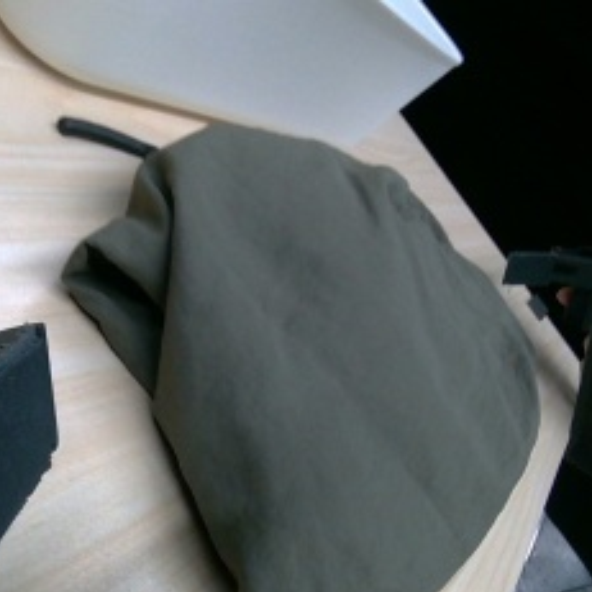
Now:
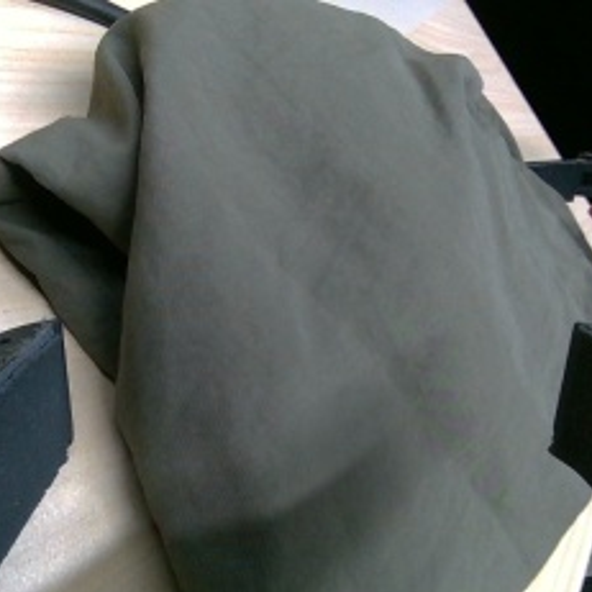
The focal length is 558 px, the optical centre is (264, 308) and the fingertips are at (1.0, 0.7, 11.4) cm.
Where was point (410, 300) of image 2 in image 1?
[352, 333]
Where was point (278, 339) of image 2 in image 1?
[267, 357]
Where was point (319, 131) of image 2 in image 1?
[284, 223]
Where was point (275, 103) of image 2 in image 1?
[254, 205]
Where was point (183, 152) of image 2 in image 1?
[199, 238]
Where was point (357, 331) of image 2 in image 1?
[317, 353]
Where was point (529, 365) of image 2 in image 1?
[448, 388]
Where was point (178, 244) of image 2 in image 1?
[198, 295]
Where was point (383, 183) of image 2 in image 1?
[330, 257]
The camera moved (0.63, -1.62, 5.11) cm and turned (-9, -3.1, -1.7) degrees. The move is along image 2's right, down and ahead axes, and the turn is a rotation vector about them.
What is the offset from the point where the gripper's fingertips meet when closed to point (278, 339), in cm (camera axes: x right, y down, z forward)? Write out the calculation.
Same point in image 1: (267, 357)
Lens distortion: small
Without the rotation = (267, 357) rotated by (9, 3.1, 1.7) degrees = (297, 270)
Disparity in y = 270 - 339 = -69 px
Pixels from centre = 270 - 308 = -38 px
Depth = (focal length * move down - pixels from centre * move ahead) / disparity = (558 * (-1.62) - (-38) * 5.11) / (-69) = (-903.96 - (-194.18)) / (-69) = -709.78 / (-69) = 10.3 cm
Right of the camera = (x - centre x) * depth / focal length = (278 - 264) * 10.3 / 558 = 0.3 cm
Down from the camera = (y - centre y) * depth / focal length = (339 - 308) * 10.3 / 558 = 0.6 cm
Offset = (right, down, depth) - fingertips = (0.3, 0.6, 10.3) - (1.0, 0.7, 11.4) = (-0.7, -0.1, -1.1) cm
Is that point where the fingertips would close? yes
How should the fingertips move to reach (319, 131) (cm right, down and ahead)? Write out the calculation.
Same point in image 1: (284, 223)
Lens distortion: small
Without the rotation = (284, 223) rotated by (9, 3.1, 1.7) degrees = (320, 131)
Disparity in x = 320 - 319 = 1 px, too small to triangulate
Depth ≈ 13.1 cm
Right of the camera = (x - centre x) * depth / focal length = (319 - 264) * 13.1 / 558 = 1.3 cm
Down from the camera = (y - centre y) * depth / focal length = (131 - 308) * 13.1 / 558 = -4.2 cm
Offset = (right, down, depth) - fingertips = (1.3, -4.2, 13.1) - (1.0, 0.7, 11.4) = (0.3, -4.9, 1.7) cm
Is that point where the fingertips would close? no
